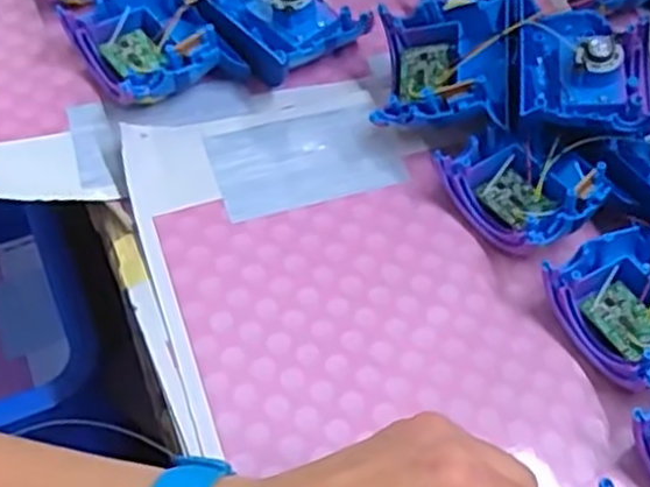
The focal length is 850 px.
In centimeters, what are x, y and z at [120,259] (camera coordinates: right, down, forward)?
(-11.0, 0.9, 47.8)

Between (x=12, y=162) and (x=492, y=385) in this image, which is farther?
(x=12, y=162)

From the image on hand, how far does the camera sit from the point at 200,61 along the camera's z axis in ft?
1.713

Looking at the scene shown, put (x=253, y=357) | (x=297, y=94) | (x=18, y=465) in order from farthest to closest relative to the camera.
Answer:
(x=297, y=94) → (x=253, y=357) → (x=18, y=465)

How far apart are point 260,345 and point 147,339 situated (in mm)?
57

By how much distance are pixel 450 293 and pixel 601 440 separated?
0.362ft

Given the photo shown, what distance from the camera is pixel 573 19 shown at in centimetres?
49.8

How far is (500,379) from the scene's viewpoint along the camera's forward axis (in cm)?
42.1

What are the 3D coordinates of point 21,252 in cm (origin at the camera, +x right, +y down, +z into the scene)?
(-34.7, 1.0, 103.1)

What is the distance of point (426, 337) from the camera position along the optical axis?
0.437m

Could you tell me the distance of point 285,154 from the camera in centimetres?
51.5

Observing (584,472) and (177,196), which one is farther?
(177,196)

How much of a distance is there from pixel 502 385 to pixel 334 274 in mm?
109

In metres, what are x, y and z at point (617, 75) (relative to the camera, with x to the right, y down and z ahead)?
(0.166, -0.096, 0.466)

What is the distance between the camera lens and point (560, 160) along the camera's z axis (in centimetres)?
48.2

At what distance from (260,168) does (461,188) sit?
0.393 ft

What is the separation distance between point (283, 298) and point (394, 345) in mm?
64

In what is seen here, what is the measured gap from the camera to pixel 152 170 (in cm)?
50.5

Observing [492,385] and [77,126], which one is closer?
[492,385]

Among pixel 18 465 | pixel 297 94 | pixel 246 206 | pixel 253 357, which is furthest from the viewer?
pixel 297 94

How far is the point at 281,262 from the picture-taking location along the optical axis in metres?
0.466

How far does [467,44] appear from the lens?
1.627 feet

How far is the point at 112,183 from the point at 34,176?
1.61 inches
